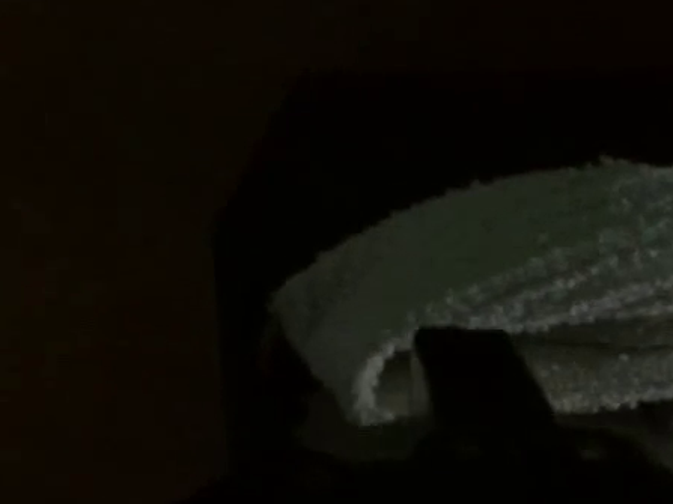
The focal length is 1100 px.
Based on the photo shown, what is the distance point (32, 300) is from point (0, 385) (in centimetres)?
3.9

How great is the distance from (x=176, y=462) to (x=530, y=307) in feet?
0.832

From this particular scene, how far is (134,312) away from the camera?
0.382m

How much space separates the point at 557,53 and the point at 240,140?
0.101 metres

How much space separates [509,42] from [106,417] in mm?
196

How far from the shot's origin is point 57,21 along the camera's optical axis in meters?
0.344

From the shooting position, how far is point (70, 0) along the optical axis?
0.341m

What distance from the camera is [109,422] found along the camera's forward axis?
401mm

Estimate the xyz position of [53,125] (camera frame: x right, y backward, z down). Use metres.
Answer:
(-0.093, -0.358, -0.042)

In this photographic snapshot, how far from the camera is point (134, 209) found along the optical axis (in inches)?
14.42

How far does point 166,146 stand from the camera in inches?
14.03

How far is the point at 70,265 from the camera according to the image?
0.378m

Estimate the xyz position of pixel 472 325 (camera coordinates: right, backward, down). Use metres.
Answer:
(0.022, -0.179, 0.012)

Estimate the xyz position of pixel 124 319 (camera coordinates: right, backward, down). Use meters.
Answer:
(-0.075, -0.383, 0.024)

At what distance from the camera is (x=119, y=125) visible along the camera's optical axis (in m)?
0.355

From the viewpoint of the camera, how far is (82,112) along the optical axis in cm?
35.5
